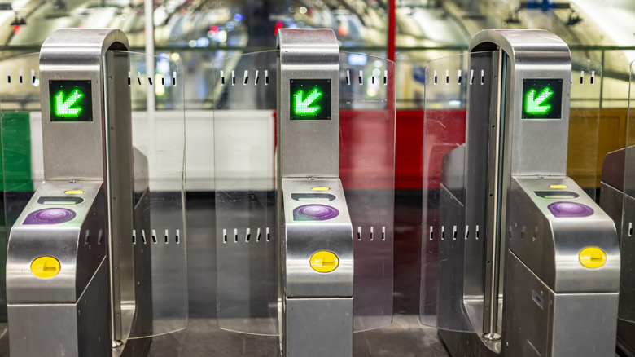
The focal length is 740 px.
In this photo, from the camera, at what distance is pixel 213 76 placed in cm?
323

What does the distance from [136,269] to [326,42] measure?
1346 mm

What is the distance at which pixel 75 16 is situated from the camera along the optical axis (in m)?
6.99

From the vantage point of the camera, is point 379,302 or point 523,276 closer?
point 523,276

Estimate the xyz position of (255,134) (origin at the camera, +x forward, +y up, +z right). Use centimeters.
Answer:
(326, 19, -27)

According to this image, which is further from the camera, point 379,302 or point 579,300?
point 379,302

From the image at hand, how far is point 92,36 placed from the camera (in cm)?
286

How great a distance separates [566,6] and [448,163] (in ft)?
14.5

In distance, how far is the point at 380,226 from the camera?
11.3 ft

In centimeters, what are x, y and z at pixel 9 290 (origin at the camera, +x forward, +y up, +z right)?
(250, -38, -104)

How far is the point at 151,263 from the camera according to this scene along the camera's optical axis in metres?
3.48

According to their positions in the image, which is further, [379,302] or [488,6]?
[488,6]

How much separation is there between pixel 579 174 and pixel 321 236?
1.38 m

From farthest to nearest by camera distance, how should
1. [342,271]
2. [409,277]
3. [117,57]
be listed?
[409,277]
[117,57]
[342,271]

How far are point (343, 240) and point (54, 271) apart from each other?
3.23 feet

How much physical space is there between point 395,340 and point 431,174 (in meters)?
0.91

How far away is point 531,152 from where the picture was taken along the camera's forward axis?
296cm

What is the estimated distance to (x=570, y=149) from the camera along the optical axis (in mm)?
3346

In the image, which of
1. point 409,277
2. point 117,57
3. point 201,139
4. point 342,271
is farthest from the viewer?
point 201,139

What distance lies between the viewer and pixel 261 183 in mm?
3281

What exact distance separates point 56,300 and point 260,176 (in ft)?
3.58

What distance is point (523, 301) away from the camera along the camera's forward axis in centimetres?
290

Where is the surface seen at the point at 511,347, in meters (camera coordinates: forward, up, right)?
(3.03, -0.69, 0.79)
